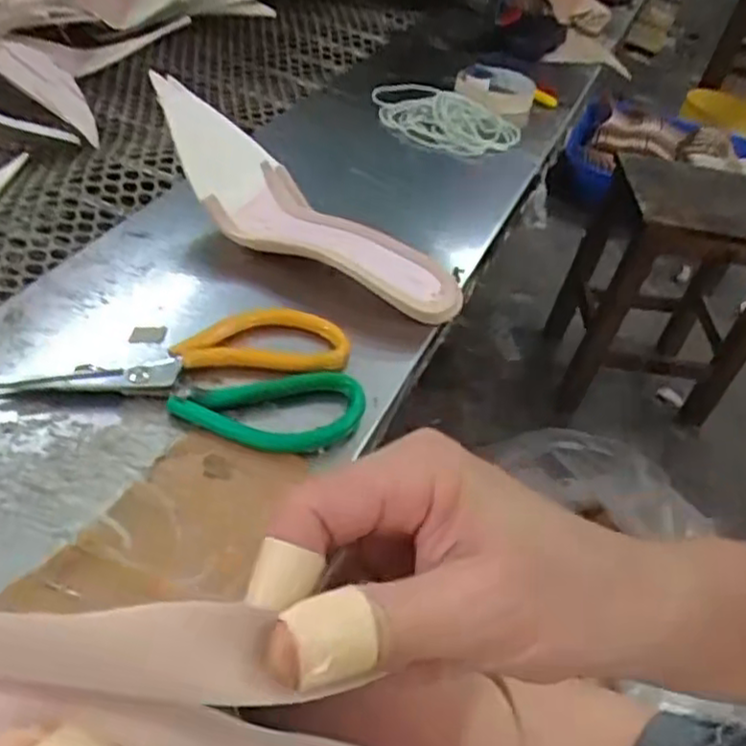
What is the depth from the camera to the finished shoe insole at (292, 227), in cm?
48.4
